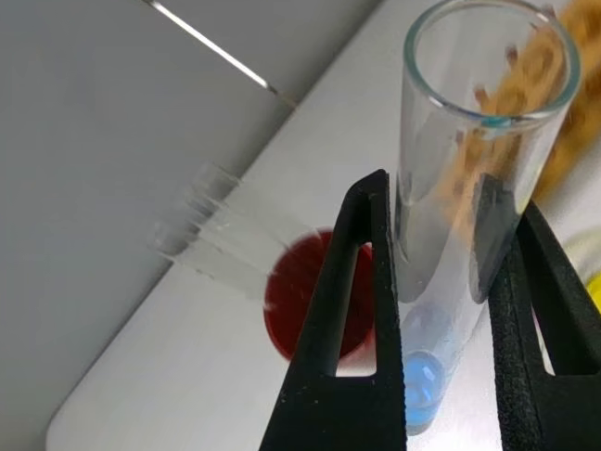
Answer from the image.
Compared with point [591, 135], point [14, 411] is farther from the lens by 198mm.
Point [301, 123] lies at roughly 515mm from the camera.
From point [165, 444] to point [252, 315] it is 130mm.
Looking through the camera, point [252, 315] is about 498mm away.
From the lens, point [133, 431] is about 540mm away.
